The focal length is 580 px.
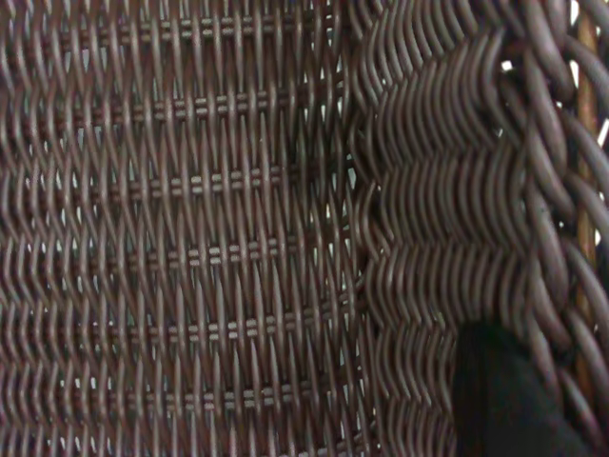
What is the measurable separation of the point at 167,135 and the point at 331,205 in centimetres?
6.7

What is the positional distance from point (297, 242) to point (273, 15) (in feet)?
0.284

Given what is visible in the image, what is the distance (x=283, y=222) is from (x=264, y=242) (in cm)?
1.0

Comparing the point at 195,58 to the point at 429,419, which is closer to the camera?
the point at 429,419

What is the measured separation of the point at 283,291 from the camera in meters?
0.214

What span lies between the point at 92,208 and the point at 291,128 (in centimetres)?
8.0

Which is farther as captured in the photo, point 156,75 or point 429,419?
point 156,75

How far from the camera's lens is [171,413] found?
0.696ft

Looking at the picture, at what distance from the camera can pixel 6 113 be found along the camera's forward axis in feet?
0.712

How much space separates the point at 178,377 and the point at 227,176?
0.076 metres

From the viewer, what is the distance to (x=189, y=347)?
0.214 meters

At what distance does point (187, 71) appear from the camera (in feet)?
0.732

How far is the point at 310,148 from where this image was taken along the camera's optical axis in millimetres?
218

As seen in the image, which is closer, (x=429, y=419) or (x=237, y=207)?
(x=429, y=419)

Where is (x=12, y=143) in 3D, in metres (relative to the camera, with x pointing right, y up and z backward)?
(-0.111, 0.034, -0.219)

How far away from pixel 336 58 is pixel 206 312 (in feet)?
0.348

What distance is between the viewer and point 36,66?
0.220 metres

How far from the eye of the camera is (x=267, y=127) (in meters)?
0.221

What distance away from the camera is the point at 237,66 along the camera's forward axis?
0.222 m

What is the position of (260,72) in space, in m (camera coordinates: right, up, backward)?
(-0.019, 0.062, -0.222)

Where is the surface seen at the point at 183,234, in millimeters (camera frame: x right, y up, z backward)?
(-47, 0, -215)
